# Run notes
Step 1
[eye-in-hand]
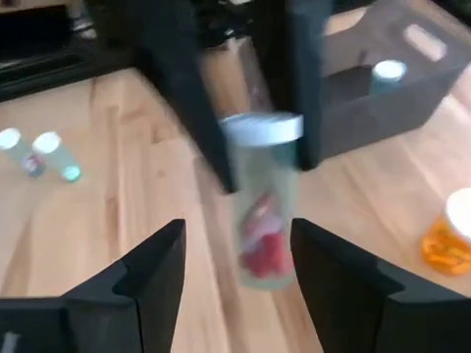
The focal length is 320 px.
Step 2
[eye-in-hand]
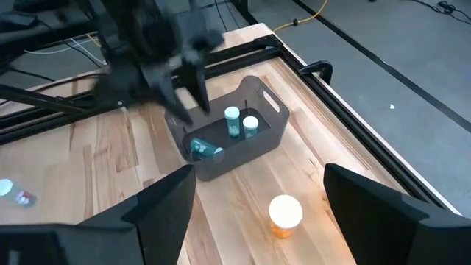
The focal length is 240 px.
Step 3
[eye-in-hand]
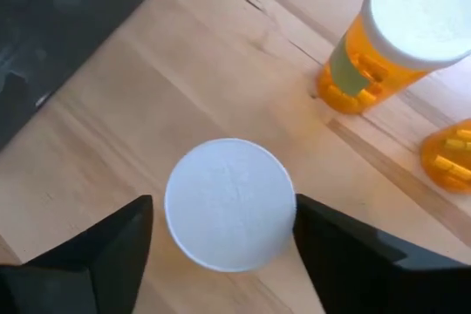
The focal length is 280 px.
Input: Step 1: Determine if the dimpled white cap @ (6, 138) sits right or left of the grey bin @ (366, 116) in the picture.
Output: Left
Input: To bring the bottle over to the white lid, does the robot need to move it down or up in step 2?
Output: Down
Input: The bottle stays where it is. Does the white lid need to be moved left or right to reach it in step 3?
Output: Right
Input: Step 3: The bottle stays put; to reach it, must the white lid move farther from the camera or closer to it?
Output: Farther
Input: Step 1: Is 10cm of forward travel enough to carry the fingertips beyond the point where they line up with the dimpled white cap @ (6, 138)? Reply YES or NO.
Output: NO
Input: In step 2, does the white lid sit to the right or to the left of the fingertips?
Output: Right
